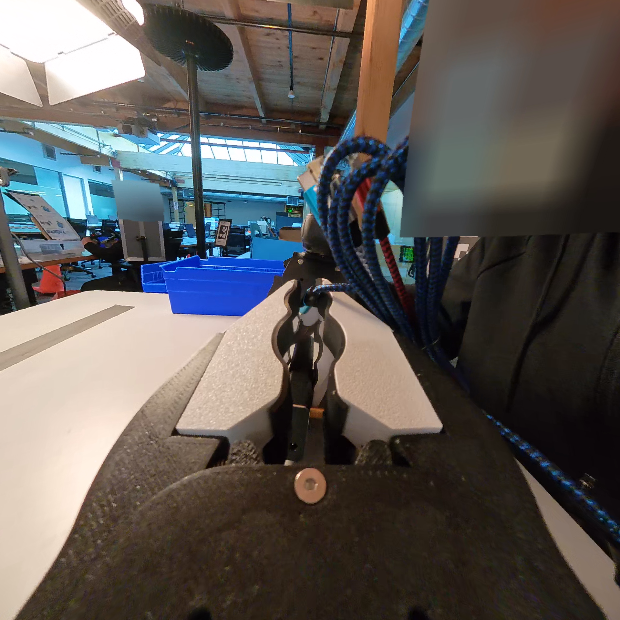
how much farther pixel (520, 393) is than pixel (440, 538) (cm)	23.2
how much farther pixel (369, 106) is than pixel (19, 387) (cm)	126.9
pixel (283, 41) camera depth (cm)	341.0
